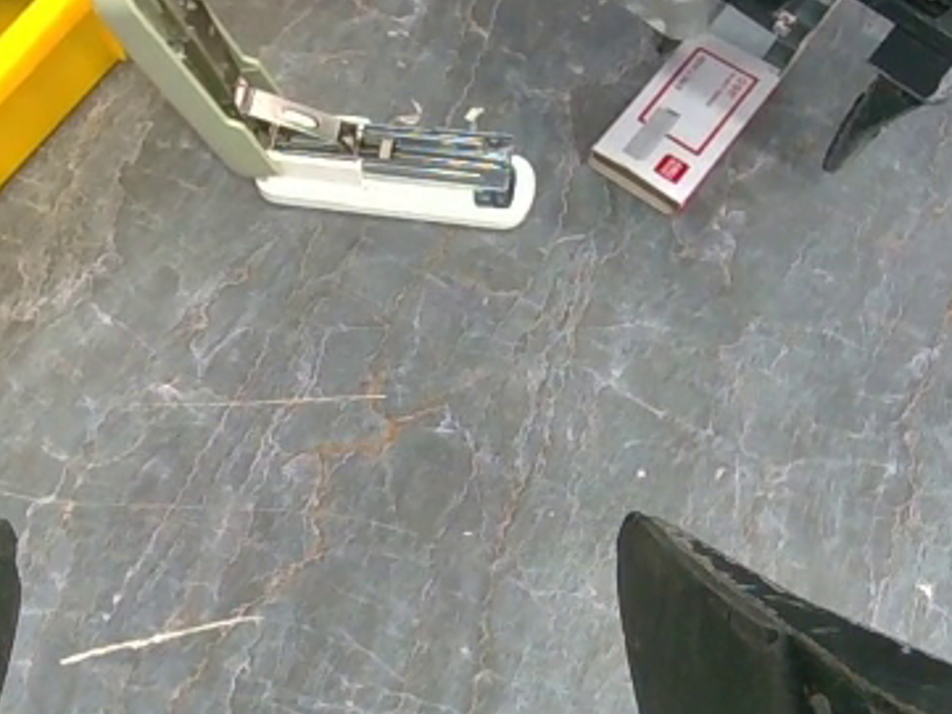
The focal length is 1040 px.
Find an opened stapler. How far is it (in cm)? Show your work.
Pixel: (315, 135)
Opposite edges: (92, 0), (498, 231)
Apparent span = sqrt((498 - 92)^2 + (231 - 0)^2) = 467 px
Actual span ≈ 16.5 cm
Depth = focal length * actual span / apparent span = 1040 * 16.5 / 467 = 36.7 cm
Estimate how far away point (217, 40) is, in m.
0.347
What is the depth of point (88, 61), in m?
0.406
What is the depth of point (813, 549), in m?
0.340
